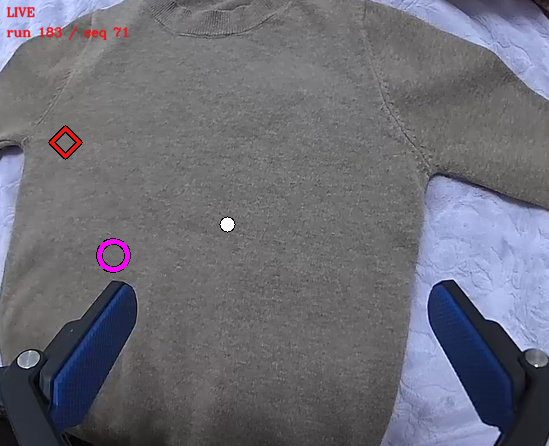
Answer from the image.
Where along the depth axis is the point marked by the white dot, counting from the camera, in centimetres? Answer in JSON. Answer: {"value_cm": 28.7}
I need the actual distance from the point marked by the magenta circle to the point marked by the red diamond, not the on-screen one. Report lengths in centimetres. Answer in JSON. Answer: {"value_cm": 14.3}
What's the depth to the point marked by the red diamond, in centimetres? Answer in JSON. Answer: {"value_cm": 31.9}
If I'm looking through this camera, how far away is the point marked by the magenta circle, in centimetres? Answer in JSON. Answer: {"value_cm": 29.1}
